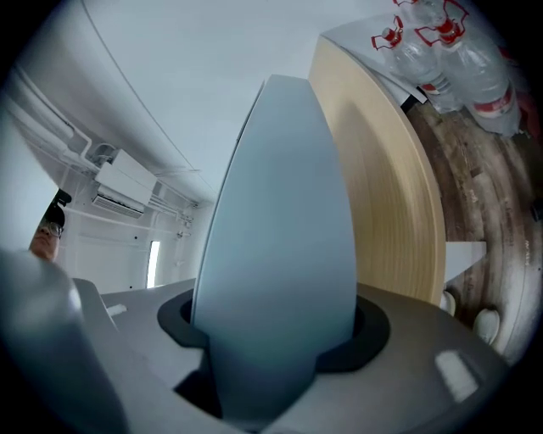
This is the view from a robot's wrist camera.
(1) Camera distance of the spot at column 198, row 211 (feet)? Return JSON.
Solution: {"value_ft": 12.6}
(2) Looking at this photo, what's the depth of the spot at column 196, row 231 (feet)? Return JSON.
Solution: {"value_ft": 12.3}
(3) In terms of distance to the camera, which is greater: the spot at column 178, row 157 or the spot at column 164, row 197? Return JSON.
Solution: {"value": "spot at column 164, row 197"}
